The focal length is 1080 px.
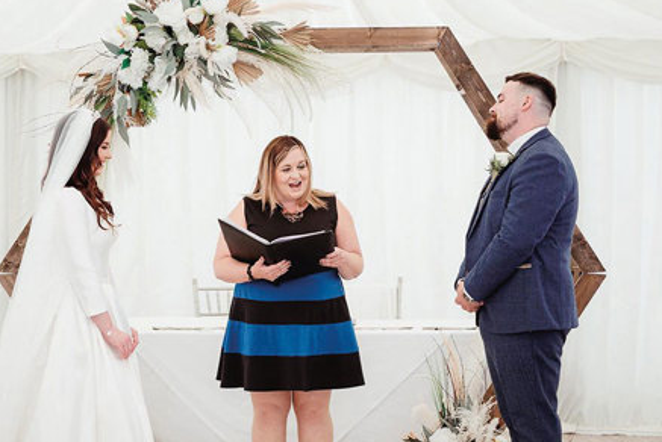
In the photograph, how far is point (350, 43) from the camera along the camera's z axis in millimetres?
4647

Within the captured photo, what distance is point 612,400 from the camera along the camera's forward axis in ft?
23.4

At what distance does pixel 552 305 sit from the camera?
147 inches

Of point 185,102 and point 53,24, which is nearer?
point 185,102

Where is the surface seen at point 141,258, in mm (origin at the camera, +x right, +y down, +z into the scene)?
(-1282, 251, 7270)

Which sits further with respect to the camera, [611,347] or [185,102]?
[611,347]

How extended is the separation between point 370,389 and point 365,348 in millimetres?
187

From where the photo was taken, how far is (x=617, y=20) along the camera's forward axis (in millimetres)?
6386

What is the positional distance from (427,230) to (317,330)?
123 inches

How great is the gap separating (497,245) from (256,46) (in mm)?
1303

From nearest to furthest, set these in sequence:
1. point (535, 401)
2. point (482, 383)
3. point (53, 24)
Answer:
point (535, 401) < point (482, 383) < point (53, 24)

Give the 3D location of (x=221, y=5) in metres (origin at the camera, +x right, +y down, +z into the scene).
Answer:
(-0.42, -0.83, 4.13)

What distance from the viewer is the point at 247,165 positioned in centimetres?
736

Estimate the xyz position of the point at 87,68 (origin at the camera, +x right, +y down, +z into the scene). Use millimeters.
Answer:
(-996, -622, 4393)

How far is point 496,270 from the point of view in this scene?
3.73 m

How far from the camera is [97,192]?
3.91m

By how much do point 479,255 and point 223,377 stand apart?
1.14m

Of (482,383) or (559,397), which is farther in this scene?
(559,397)

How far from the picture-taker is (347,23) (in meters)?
6.54

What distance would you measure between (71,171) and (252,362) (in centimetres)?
102

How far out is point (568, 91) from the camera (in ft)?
23.6

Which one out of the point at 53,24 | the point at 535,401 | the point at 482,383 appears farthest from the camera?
the point at 53,24

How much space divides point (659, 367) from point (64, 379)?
15.1 ft
